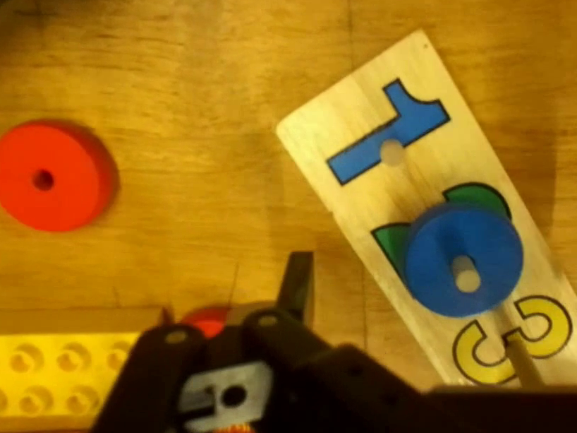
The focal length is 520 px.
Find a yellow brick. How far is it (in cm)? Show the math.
Position in the image: (52, 378)
Endpoints: (61, 311), (63, 415)
Size in the image = √((63 − 61)² + (415 − 311)²) = 104 px
Real size ≈ 3.5 cm
Distance from the camera = focal length × real size ÷ size in the image = 520 × 3.5 ÷ 104 = 17.5 cm
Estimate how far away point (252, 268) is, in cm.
18.2
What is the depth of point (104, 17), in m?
0.160
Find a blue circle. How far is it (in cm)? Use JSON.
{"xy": [429, 251], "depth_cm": 15.4}
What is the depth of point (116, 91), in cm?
16.6
